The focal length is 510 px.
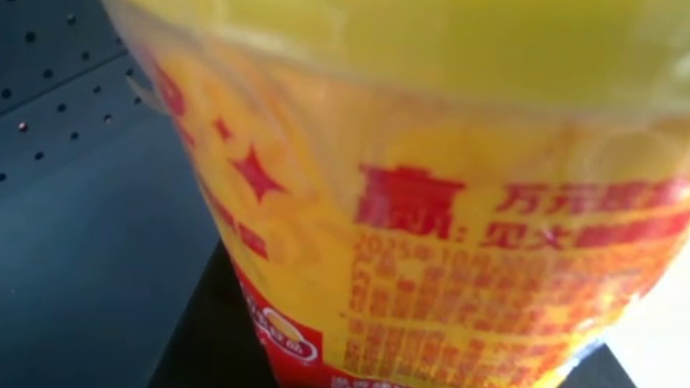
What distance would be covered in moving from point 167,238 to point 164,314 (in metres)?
0.05

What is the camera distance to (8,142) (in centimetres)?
28.5

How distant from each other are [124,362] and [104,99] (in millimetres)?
173

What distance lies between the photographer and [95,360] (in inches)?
9.53

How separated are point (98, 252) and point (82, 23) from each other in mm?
135

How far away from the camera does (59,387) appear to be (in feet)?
0.76

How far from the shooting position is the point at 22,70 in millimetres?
271

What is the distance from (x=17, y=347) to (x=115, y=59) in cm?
17.9

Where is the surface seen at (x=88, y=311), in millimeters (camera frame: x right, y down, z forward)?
(-135, 62, 260)

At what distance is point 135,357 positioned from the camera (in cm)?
24.5

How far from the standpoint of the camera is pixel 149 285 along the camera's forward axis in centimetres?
27.5

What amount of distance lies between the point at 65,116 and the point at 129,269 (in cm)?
10.9

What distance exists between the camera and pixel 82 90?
30.7 centimetres

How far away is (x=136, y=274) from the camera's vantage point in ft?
0.91

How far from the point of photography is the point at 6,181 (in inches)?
11.56

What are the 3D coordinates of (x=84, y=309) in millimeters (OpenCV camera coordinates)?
(-137, 61, 260)

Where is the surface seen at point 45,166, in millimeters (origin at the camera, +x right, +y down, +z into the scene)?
(-190, -18, 310)
